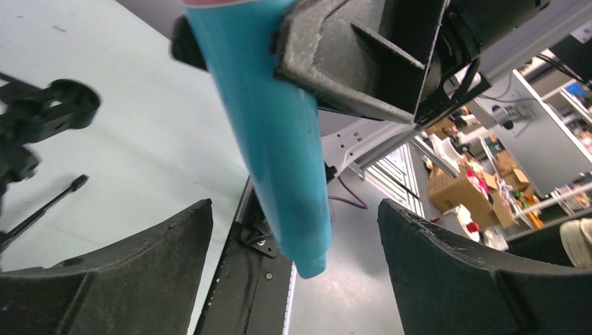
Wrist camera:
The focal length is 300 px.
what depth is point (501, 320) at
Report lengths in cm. About 6.1 cm.
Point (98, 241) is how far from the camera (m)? About 0.343 m.
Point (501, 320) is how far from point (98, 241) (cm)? About 39.6 cm.
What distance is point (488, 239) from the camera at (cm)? About 326.5 cm.
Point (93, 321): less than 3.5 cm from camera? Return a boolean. False
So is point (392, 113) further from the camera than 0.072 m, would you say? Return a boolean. True
